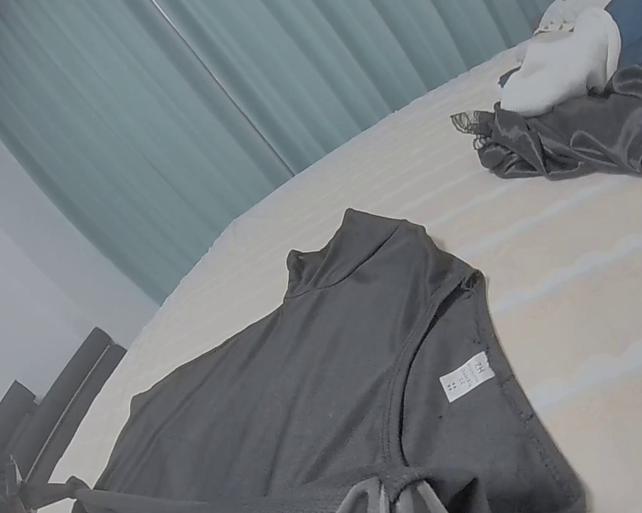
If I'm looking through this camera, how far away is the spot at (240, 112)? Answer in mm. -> 1688 millimeters.
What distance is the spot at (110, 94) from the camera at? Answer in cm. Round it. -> 174 centimeters.
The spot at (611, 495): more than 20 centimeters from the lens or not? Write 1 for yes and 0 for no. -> 0
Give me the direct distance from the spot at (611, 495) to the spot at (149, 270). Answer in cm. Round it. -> 278 centimeters.
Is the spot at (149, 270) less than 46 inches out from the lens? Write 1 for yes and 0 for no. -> 0
